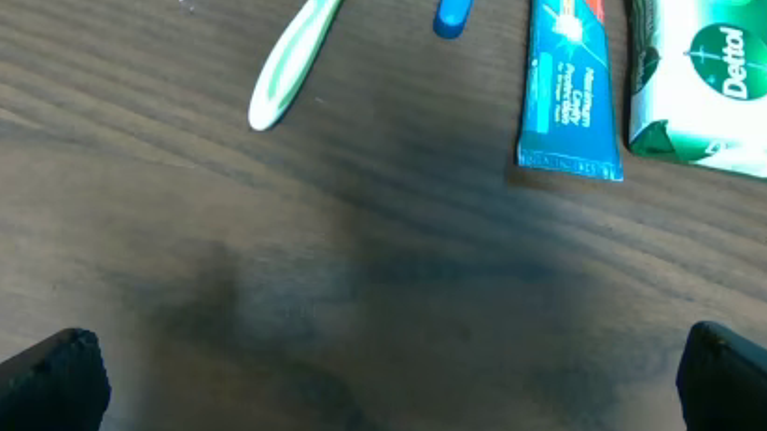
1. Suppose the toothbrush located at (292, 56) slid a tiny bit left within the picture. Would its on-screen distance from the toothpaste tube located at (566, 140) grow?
yes
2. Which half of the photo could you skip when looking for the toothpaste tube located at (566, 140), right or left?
left
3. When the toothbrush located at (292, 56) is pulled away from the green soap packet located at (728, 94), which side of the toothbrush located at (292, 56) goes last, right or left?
right
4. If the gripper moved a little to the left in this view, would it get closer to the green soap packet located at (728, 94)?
no
